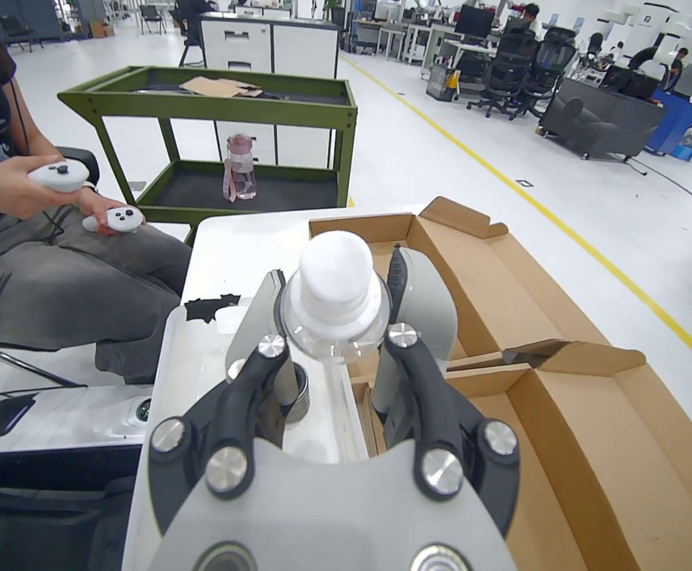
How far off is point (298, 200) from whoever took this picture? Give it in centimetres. Looks like 102.6 centimetres.
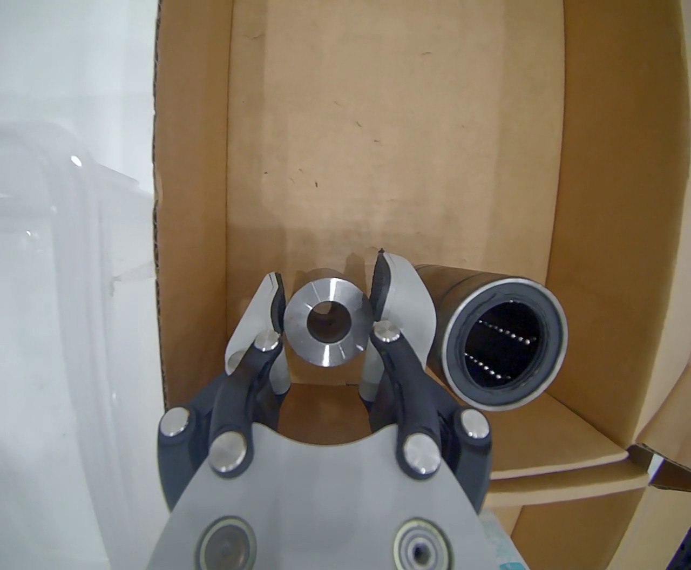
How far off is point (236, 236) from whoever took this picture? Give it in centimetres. Looks like 14.7 centimetres.
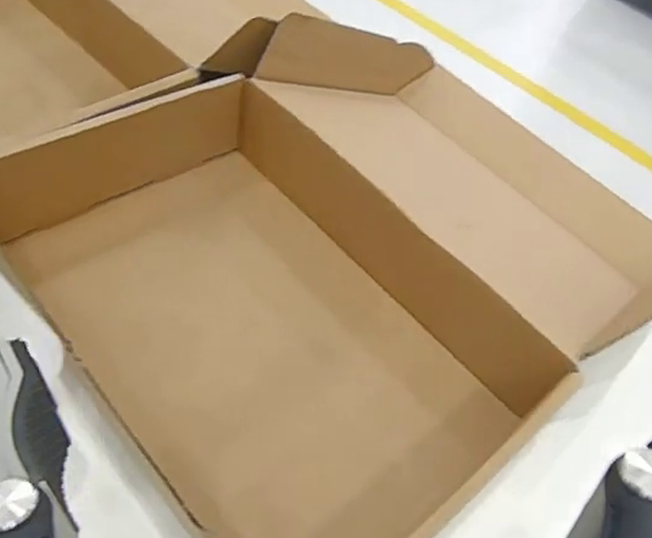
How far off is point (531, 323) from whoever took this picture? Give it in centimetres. Looks like 34.2 centimetres.
